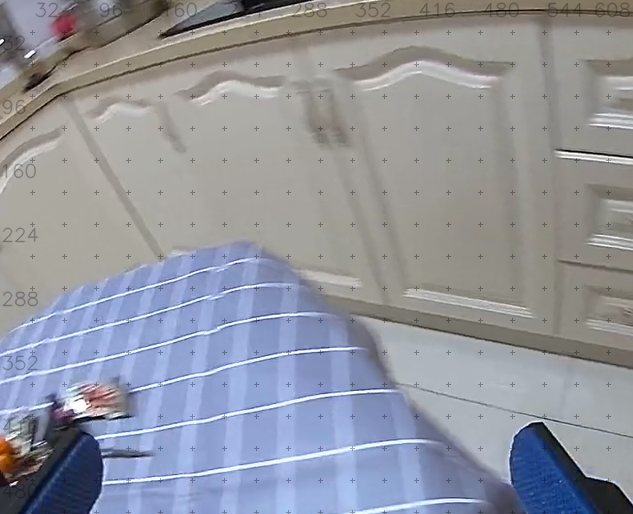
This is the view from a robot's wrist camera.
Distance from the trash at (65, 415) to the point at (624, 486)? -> 0.952 m
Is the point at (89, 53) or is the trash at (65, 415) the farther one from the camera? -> The point at (89, 53)
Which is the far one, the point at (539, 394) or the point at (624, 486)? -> The point at (539, 394)
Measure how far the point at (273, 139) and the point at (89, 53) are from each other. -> 0.927 m
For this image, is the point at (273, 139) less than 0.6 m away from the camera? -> Nope
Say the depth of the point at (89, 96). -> 1.219 m
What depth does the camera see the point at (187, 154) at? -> 1.192 m
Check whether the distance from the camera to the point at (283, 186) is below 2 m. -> Yep
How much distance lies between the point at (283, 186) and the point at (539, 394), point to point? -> 0.718 m
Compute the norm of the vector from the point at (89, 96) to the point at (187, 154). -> 0.344 m
